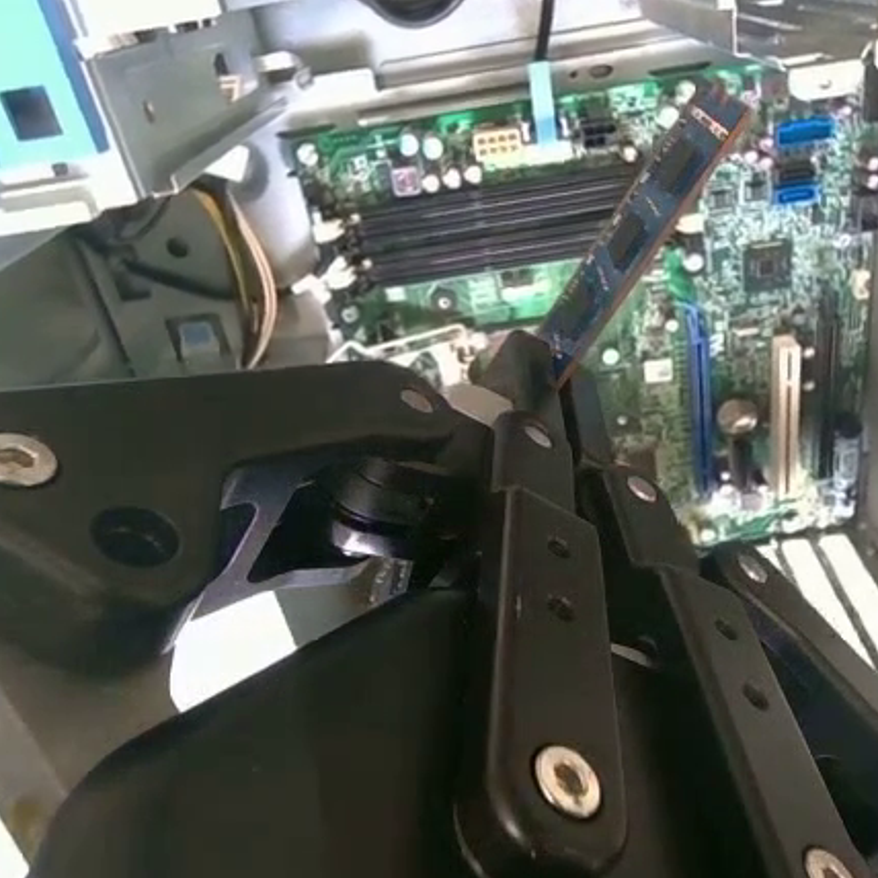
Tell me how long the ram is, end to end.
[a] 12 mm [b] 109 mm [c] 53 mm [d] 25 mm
c
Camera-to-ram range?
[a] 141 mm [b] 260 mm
a
